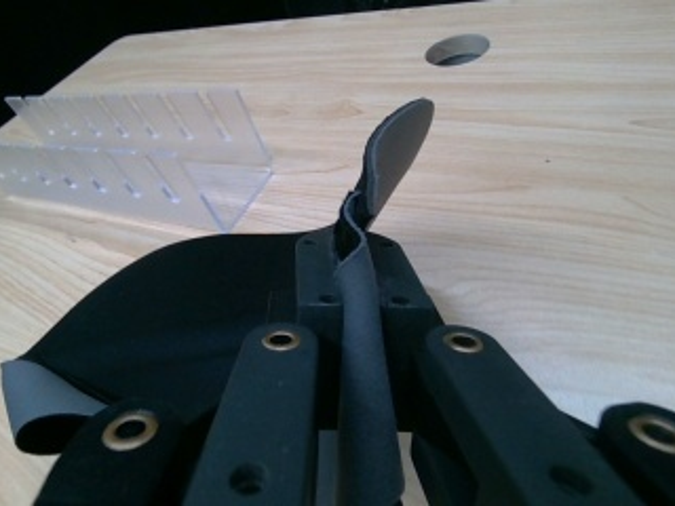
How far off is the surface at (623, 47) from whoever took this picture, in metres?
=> 0.322 m
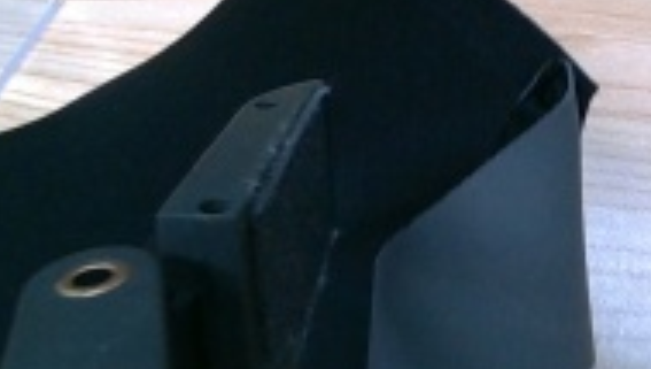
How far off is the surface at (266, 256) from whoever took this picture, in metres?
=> 0.077 m
